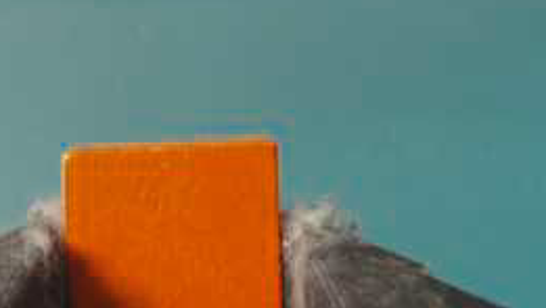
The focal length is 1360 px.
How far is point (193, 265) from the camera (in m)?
0.153
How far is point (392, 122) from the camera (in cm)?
29.4
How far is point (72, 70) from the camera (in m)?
0.297
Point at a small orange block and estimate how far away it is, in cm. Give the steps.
Location: (168, 223)
Endpoints: (68, 258), (279, 249)
Size in pixels = √((279 − 68)² + (258 − 249)²) = 211 px
Real size ≈ 2.4 cm
Distance = focal length × real size ÷ size in pixels = 1360 × 2.4 ÷ 211 = 15.5 cm
